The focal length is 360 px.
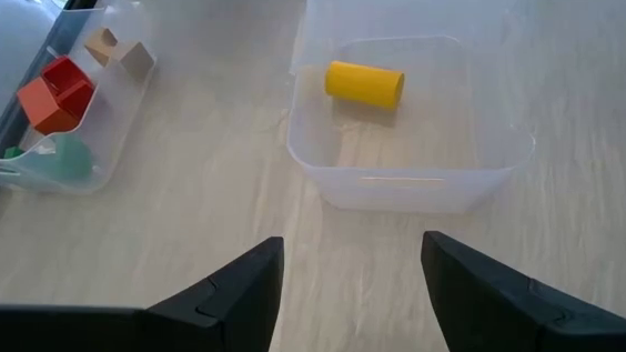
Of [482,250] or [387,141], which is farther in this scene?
[387,141]

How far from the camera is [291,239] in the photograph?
0.275 meters

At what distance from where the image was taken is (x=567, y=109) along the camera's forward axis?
286 mm

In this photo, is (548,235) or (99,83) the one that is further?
(99,83)

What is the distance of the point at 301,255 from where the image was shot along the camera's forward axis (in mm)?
268

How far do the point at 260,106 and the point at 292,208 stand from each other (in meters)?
0.110

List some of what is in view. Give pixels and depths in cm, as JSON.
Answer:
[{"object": "single yellow cylinder", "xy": [363, 83], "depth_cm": 29.4}, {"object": "red block", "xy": [59, 92], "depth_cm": 34.7}]

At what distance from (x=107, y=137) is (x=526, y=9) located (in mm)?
403

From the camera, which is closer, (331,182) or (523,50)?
(331,182)

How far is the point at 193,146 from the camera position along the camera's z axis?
33.0 cm

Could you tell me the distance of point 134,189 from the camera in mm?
319

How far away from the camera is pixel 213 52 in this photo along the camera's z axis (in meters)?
0.381

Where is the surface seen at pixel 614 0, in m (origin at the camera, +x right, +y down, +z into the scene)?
(0.267, -0.155, 0.326)

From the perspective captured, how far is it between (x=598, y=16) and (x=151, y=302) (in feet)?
1.466

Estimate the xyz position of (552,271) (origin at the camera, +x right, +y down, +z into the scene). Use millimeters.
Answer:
(158, 63, 236)

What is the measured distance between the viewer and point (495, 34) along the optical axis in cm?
33.0

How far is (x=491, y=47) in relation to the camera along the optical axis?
32.5cm

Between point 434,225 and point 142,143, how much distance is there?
0.272 metres
